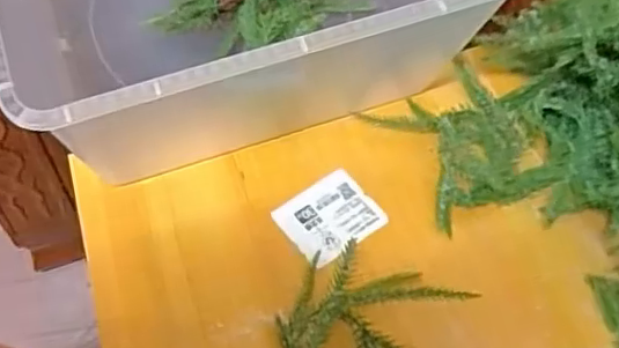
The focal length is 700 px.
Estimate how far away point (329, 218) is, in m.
0.437
